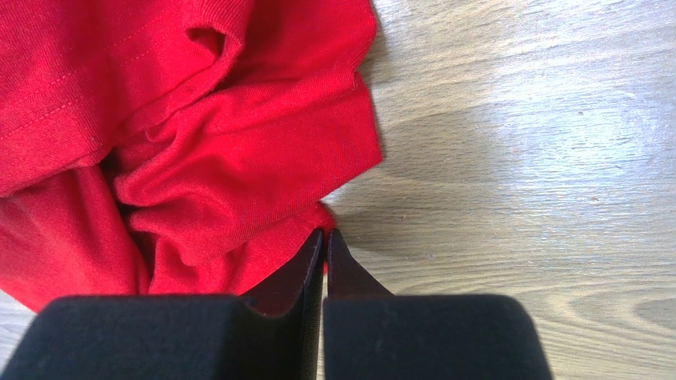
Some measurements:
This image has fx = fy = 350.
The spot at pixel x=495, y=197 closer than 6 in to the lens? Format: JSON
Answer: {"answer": true}
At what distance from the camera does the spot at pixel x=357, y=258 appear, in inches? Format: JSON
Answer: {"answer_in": 6.1}
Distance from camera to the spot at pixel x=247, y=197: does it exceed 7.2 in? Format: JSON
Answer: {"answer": false}
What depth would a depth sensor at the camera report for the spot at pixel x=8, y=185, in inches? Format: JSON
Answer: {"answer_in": 4.6}
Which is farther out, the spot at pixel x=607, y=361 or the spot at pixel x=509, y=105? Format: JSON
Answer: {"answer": "spot at pixel x=607, y=361"}
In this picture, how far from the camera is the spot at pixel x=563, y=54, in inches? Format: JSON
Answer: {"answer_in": 3.9}
